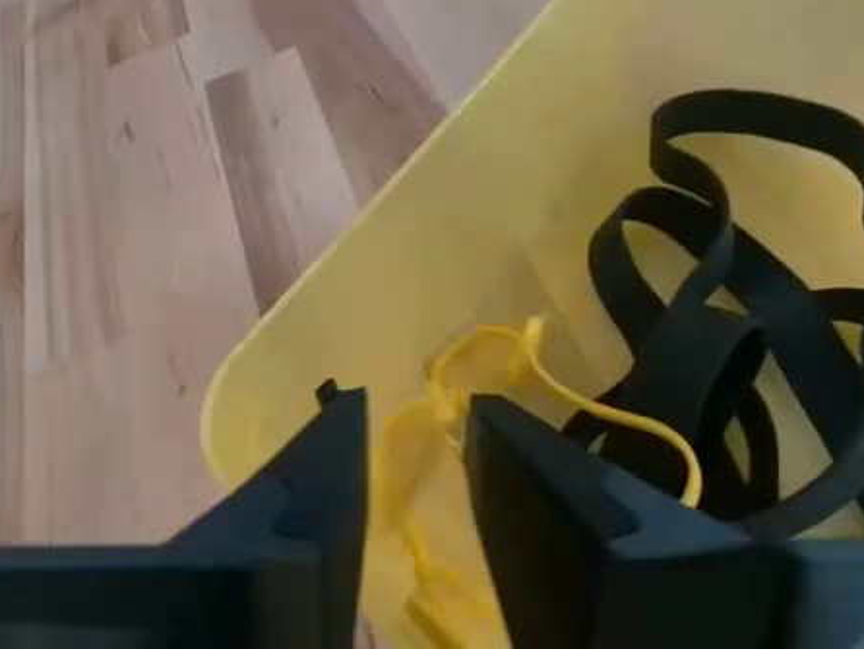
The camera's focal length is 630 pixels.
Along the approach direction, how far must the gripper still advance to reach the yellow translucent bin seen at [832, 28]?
116 millimetres

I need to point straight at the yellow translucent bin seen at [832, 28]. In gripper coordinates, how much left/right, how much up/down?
134 millimetres right, then 67 millimetres up

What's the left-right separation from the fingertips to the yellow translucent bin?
134 millimetres right

